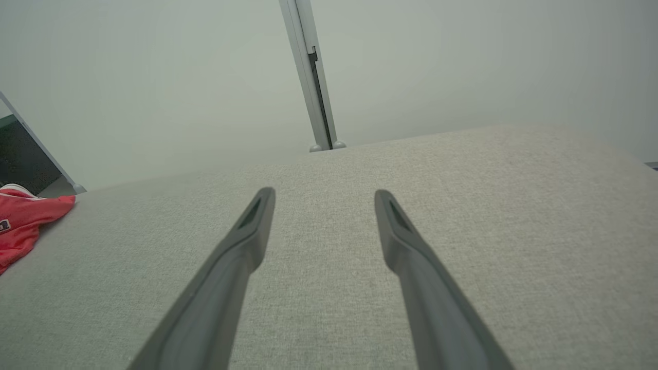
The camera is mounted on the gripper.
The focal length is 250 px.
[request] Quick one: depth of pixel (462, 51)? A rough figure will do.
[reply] about 0.56 meters
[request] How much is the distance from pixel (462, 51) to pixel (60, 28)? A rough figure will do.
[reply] about 1.01 meters
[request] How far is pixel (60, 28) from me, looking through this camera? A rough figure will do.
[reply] about 0.61 meters
